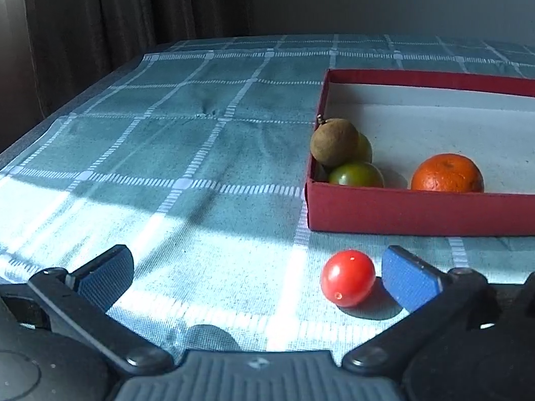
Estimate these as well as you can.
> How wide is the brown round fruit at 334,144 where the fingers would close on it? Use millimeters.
29 mm
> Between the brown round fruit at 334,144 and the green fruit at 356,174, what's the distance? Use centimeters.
2.1 cm
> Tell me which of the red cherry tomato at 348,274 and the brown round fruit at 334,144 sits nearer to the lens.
The red cherry tomato
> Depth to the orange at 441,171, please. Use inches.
7.8 in
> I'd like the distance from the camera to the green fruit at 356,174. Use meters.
0.206 m
